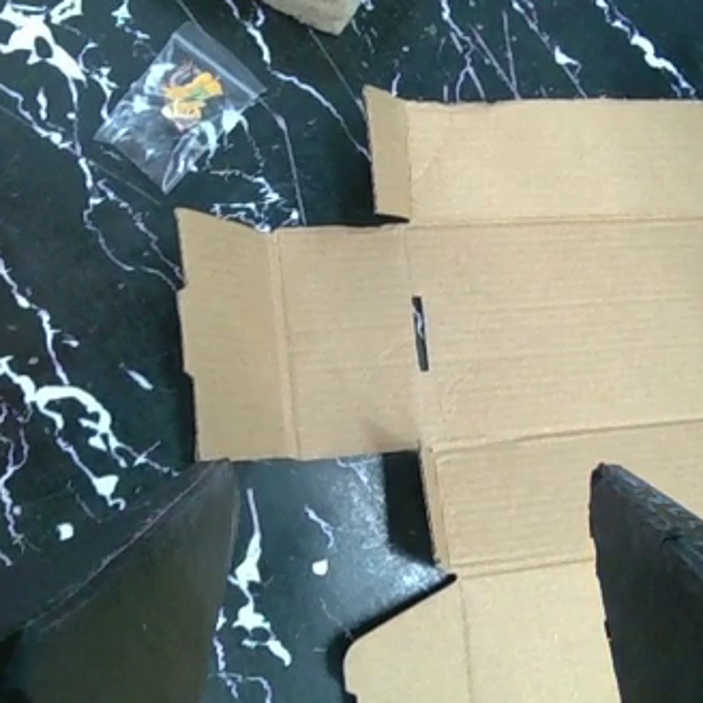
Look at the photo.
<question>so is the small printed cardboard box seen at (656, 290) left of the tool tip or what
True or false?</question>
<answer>false</answer>
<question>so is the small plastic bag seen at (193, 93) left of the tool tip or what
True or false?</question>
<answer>true</answer>
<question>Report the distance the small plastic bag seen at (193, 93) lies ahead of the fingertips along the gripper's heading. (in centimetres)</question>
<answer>about 20.6cm</answer>
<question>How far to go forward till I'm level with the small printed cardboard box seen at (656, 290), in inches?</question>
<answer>about 7.0in</answer>
